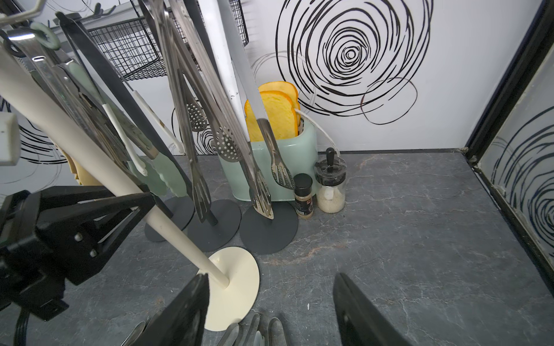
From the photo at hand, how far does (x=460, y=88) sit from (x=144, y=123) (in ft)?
2.109

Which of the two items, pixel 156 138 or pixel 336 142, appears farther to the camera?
pixel 336 142

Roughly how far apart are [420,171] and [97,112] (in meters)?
0.633

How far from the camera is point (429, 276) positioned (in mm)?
321

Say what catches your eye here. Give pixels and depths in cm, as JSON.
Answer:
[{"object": "mint toaster", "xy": [287, 153], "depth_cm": 39.0}, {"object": "cream utensil rack", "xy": [179, 237], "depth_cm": 25.6}]

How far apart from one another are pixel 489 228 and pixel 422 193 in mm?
112

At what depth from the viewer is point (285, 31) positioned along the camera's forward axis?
1.469 ft

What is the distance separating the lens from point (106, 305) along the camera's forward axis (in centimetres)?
40.5

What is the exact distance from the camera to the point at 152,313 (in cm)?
37.4

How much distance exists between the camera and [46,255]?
0.152 meters

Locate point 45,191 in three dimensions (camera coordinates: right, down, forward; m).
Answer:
(-0.201, 0.016, 0.172)

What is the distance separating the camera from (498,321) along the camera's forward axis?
27.0 cm

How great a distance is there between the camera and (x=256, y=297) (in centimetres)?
35.5

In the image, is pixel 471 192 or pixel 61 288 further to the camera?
pixel 471 192

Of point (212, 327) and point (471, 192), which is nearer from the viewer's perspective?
point (212, 327)

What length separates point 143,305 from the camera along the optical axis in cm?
38.7

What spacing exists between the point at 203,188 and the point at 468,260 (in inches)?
17.54

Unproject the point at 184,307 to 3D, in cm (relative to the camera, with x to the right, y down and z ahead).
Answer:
(-3.1, 4.6, 7.0)
